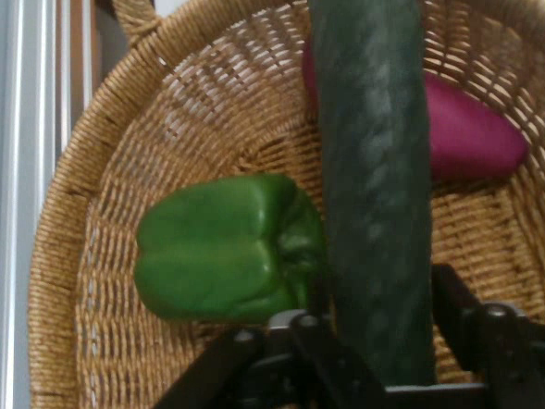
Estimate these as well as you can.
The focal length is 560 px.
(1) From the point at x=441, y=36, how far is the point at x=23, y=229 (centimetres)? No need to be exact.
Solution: 28
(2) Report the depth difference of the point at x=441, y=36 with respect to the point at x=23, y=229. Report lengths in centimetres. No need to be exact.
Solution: -11
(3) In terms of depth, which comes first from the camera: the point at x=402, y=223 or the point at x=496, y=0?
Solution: point at x=402, y=223
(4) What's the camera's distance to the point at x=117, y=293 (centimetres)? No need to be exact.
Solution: 29
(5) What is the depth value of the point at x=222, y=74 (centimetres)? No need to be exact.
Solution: 30
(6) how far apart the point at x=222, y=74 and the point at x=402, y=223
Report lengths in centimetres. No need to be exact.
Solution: 17
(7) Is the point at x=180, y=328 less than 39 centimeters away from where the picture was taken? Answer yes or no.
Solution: yes
